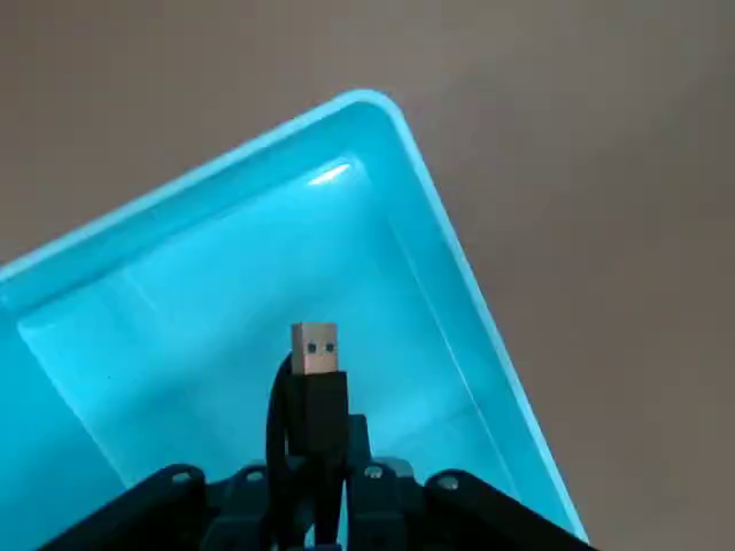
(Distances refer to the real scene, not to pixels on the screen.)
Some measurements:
I want to know how far point x=226, y=309 is from point x=395, y=51. No need to be exact.
18 cm
Could you estimate how far point x=43, y=121 is from the camera? No need to be exact.
24 cm
Where in the image can you see a blue box?
x=286, y=274
